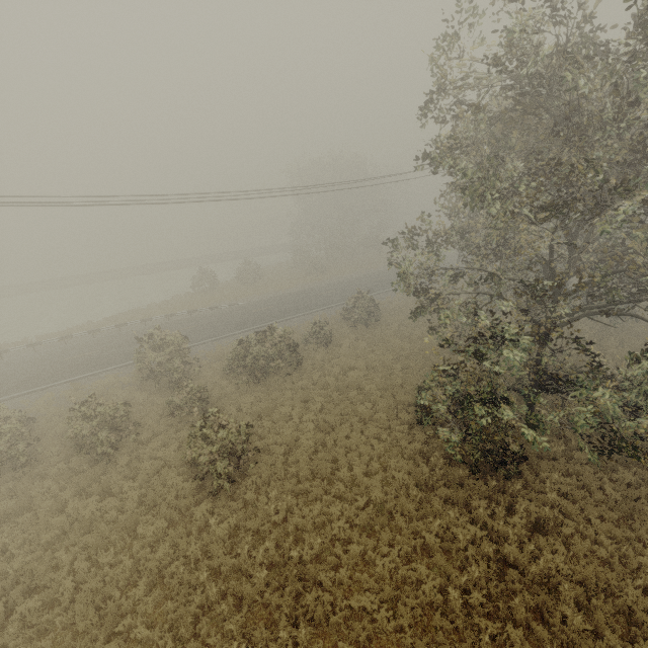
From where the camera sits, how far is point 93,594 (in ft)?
31.1

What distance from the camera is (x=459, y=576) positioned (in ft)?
29.6

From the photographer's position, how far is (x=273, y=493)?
469 inches

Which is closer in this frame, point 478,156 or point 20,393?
point 478,156

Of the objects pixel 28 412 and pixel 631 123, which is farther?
pixel 28 412

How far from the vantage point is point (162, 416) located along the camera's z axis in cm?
1734

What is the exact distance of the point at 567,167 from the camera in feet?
24.5

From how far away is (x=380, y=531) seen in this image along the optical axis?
10844 mm

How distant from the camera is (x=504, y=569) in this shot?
9.59 meters

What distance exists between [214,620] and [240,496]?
377cm

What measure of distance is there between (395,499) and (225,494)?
6.37 metres

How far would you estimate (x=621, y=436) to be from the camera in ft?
28.7

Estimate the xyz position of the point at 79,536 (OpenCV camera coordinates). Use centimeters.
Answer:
(-854, 741, 1131)

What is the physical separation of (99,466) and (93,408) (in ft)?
8.40

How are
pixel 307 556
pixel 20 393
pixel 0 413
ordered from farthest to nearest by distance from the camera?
pixel 20 393
pixel 0 413
pixel 307 556

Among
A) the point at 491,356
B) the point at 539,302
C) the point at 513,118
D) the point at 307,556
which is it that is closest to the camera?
the point at 513,118

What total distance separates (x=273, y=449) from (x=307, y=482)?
220 cm

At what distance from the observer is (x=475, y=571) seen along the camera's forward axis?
29.6 feet

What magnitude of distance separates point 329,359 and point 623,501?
49.3 ft

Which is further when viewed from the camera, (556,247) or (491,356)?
(491,356)

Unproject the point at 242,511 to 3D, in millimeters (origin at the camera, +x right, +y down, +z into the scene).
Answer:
(-2860, 6589, 11367)
